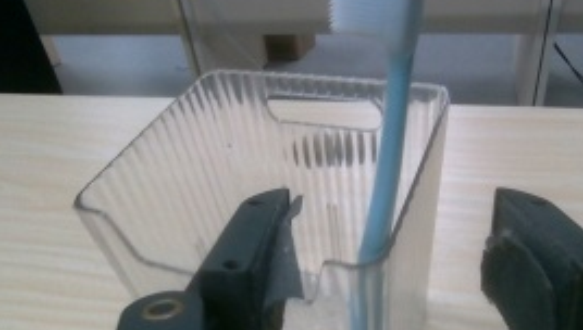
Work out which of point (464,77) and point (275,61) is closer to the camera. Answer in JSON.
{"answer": "point (464,77)"}

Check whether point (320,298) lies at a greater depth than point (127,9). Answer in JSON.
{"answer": false}

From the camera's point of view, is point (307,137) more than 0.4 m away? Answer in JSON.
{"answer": false}

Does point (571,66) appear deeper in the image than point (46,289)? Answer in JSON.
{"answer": true}

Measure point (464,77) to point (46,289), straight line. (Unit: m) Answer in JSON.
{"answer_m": 1.95}

